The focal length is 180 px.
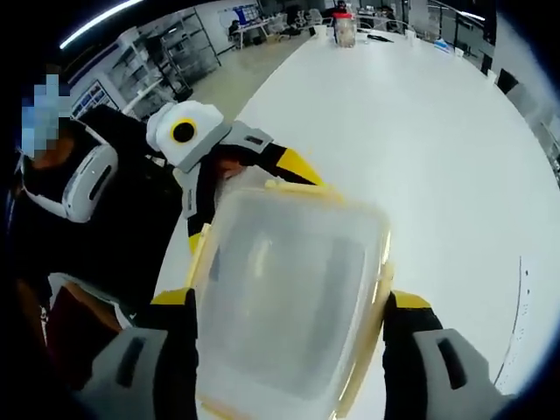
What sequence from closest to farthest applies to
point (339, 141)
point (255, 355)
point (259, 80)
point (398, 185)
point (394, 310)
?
1. point (394, 310)
2. point (255, 355)
3. point (398, 185)
4. point (339, 141)
5. point (259, 80)

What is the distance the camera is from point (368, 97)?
1.006ft

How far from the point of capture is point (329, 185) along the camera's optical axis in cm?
23.2

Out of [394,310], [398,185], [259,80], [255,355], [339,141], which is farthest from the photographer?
[259,80]

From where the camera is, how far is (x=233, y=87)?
2.229 m

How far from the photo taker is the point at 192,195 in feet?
0.608

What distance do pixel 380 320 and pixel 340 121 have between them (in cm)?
30.0

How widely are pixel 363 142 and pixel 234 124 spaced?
0.619 feet

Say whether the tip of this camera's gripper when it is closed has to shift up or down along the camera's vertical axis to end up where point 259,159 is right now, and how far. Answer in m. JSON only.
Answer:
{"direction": "up", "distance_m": 0.109}

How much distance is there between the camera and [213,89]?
7.916ft

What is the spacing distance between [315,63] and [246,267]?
603 millimetres

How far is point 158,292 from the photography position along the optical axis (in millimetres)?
215

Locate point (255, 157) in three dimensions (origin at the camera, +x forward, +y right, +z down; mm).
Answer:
(178, -35, -57)

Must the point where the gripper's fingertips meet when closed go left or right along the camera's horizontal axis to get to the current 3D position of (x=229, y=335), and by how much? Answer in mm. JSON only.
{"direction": "left", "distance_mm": 82}

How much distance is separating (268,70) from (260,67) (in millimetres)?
340

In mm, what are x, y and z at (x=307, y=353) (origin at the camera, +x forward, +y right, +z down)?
(151, 18, 145)

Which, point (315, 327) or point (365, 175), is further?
point (365, 175)

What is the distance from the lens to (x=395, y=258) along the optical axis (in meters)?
0.175

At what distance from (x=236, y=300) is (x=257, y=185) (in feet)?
0.507

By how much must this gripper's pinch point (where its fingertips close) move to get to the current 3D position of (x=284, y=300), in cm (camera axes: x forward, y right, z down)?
(4.9, -1.7, 3.5)

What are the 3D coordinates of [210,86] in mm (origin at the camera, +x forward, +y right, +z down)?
(2561, -1464, -2334)

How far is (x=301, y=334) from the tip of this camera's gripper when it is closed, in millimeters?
77

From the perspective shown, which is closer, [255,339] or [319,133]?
[255,339]

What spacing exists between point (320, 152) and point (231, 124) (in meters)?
0.133

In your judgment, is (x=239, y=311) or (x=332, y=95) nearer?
(x=239, y=311)

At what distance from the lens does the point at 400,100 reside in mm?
290

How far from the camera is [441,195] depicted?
0.623ft
